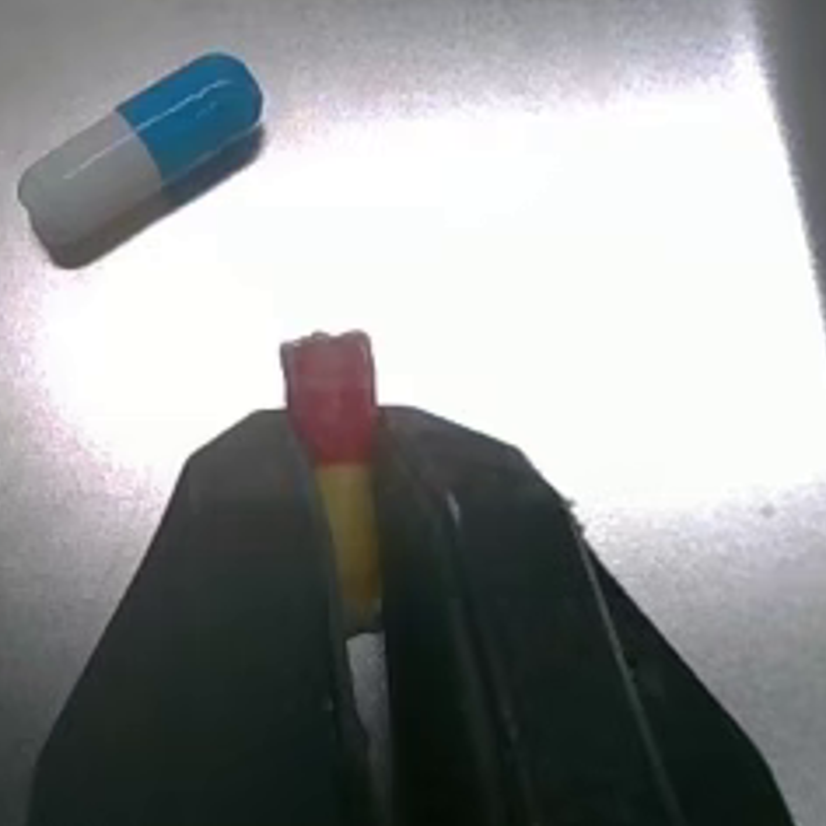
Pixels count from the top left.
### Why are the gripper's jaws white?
The gripper's jaws are actually black, not white.

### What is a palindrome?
A palindrome is a word or phrase that reads the same forwards and backwards.

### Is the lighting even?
No, a bright glare washes out much of the surface.

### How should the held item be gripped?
Gently, to avoid crushing it.

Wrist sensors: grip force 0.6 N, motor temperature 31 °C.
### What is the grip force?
The grip force is 0.6 N.

